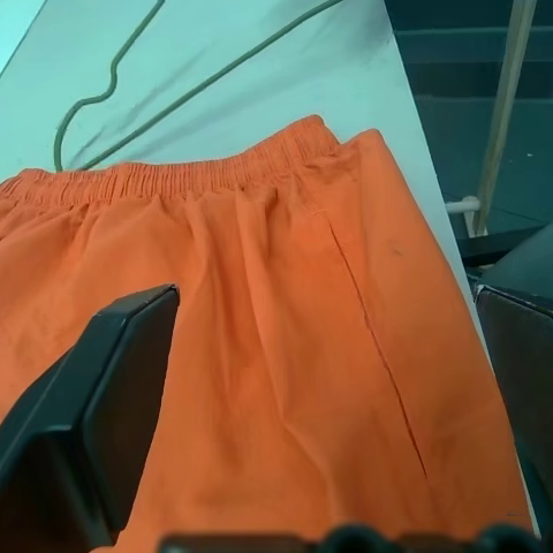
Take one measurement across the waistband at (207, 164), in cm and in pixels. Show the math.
Physical span ≈ 21.0 cm
Endpoints: (17, 200), (336, 140)
Apparent span = sqrt((336 - 17)^2 + (200 - 140)^2) = 325 px
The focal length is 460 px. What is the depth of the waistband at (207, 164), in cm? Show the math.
Distance = focal length * physical span / apparent span = 460 * 21.0 / 325 = 29.7 cm
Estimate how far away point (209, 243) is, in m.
0.238
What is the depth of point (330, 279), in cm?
21.4
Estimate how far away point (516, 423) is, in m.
0.089
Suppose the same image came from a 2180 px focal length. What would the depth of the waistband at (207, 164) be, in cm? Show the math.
Distance = focal length * physical span / apparent span = 2180 * 21.0 / 325 = 140.9 cm
